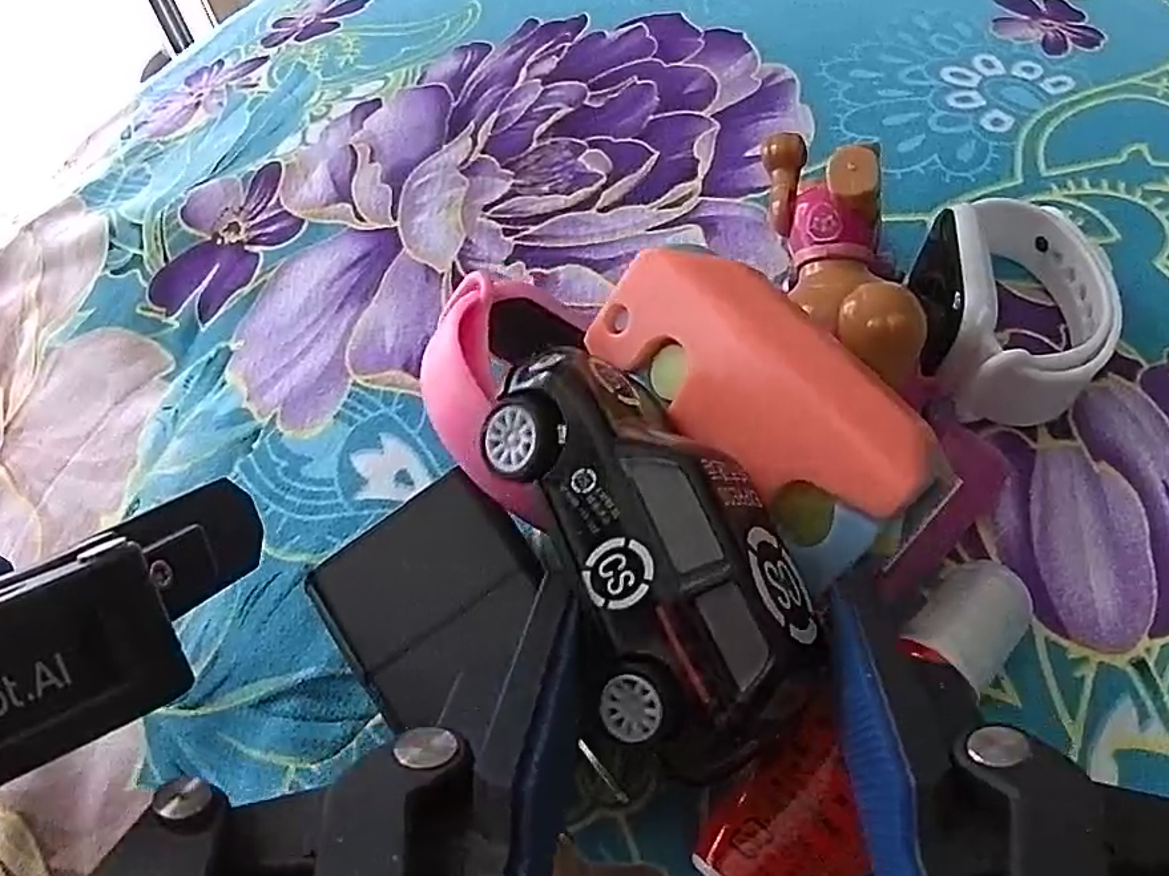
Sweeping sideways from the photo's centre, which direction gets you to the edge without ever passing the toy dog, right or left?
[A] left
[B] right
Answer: [A] left
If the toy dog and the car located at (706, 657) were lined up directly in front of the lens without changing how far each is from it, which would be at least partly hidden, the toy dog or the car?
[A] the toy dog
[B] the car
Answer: [A] the toy dog
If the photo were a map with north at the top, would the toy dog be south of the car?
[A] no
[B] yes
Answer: [A] no
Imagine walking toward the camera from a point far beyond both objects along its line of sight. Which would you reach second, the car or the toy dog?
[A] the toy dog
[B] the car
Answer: [B] the car
